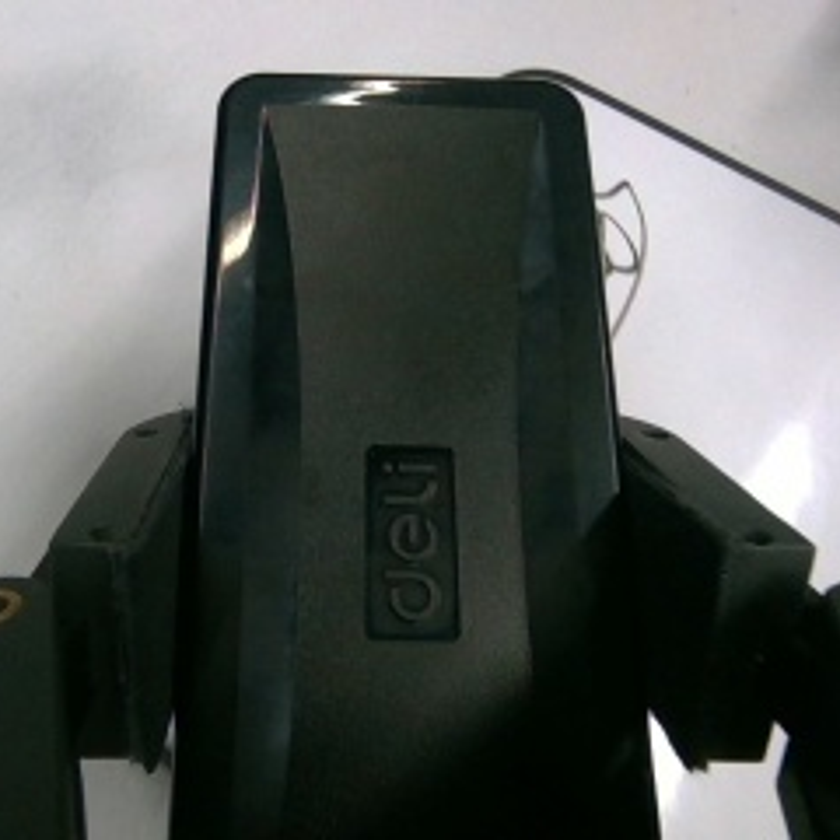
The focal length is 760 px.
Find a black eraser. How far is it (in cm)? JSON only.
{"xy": [400, 456], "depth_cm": 7.9}
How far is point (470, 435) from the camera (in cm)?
8.0
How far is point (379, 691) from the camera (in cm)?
7.2
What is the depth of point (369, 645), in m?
0.073
